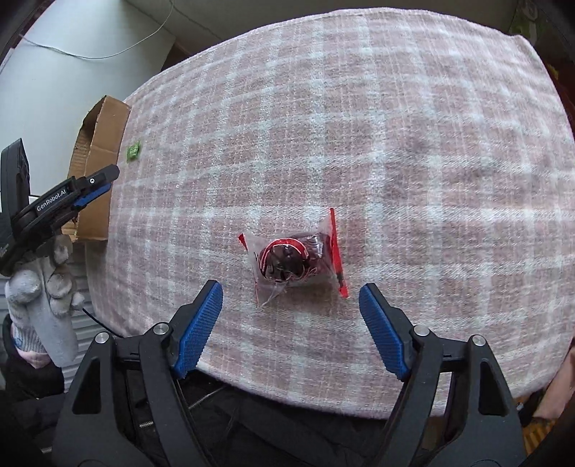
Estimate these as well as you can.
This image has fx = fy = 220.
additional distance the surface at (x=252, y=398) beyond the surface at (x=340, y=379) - 3 cm
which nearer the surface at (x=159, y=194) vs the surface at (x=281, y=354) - the surface at (x=281, y=354)
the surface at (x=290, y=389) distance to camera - 15 cm
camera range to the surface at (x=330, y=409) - 14 cm
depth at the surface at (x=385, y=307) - 9 cm
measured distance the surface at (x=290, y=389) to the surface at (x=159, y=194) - 25 cm
